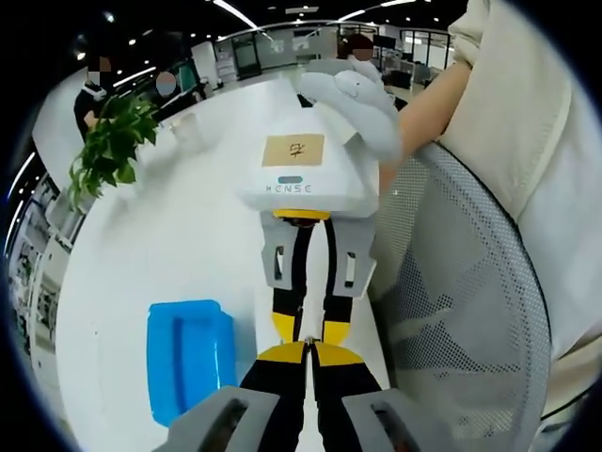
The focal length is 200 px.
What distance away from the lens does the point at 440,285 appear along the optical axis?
200mm

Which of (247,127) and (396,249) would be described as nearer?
(396,249)

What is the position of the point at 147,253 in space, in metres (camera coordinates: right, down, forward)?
(-0.348, 0.017, 0.312)

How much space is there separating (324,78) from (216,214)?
339 millimetres

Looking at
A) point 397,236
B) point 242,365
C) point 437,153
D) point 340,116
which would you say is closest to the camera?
point 340,116

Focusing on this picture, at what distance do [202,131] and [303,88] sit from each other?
31.70 inches

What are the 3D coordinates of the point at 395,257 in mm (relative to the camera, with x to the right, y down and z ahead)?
(116, 17, 261)

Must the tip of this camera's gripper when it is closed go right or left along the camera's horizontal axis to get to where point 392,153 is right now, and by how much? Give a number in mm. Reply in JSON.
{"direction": "right", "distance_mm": 30}

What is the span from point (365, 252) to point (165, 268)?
34.4cm

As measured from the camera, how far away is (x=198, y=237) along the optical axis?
0.32m

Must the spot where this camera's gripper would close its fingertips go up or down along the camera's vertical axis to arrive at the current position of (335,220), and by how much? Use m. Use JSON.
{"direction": "up", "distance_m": 0.075}

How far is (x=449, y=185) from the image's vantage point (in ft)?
0.58

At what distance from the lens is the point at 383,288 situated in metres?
0.27

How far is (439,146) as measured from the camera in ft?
0.57

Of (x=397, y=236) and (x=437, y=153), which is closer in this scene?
(x=437, y=153)

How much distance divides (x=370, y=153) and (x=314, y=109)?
0.03 m

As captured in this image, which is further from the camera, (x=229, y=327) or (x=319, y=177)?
(x=229, y=327)

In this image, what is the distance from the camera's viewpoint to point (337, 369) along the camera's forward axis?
74 millimetres

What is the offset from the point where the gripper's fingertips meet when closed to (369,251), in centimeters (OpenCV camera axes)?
(3.6, -5.4, 2.0)

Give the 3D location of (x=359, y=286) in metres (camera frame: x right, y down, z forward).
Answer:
(0.035, 0.030, 0.141)

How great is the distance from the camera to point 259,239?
11.98 inches

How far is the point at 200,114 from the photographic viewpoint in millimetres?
800

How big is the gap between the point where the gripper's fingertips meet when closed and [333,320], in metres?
0.04

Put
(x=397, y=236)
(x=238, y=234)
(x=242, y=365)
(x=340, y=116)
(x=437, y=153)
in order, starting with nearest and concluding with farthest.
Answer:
(x=340, y=116), (x=437, y=153), (x=242, y=365), (x=397, y=236), (x=238, y=234)

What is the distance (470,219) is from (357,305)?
0.17 m

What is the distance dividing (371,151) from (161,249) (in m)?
0.41

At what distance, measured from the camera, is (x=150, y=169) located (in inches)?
20.46
